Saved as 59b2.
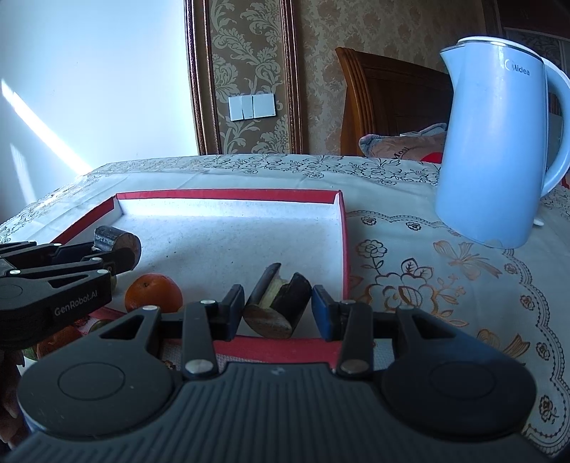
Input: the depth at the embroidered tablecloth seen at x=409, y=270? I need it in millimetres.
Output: 211
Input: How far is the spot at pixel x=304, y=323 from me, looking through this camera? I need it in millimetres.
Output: 163
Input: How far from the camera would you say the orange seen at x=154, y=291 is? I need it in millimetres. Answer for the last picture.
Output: 163
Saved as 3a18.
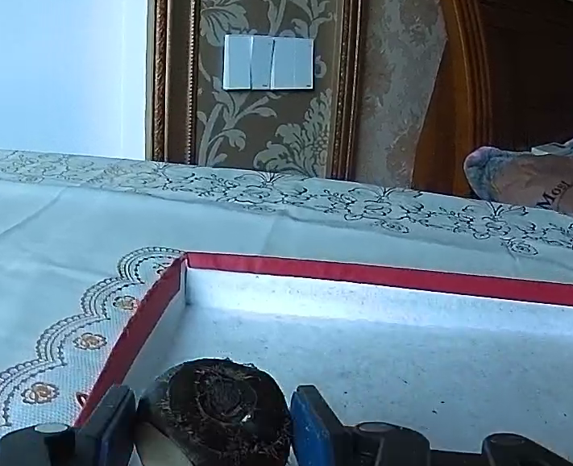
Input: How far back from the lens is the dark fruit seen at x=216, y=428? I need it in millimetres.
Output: 135
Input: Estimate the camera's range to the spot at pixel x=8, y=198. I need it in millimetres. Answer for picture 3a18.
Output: 520
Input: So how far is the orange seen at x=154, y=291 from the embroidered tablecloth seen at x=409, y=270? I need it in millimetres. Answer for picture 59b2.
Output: 206
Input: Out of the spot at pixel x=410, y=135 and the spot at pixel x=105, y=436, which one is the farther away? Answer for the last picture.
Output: spot at pixel x=410, y=135
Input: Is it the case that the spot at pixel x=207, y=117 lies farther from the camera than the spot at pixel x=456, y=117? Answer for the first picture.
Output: Yes.
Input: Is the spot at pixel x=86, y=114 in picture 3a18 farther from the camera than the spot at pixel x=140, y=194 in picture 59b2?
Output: Yes.
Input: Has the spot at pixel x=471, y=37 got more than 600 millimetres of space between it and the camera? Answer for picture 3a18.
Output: Yes.
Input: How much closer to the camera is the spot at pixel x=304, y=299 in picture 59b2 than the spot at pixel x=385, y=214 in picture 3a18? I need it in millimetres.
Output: 434
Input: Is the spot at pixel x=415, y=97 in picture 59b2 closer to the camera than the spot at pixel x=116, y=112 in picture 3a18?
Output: No.
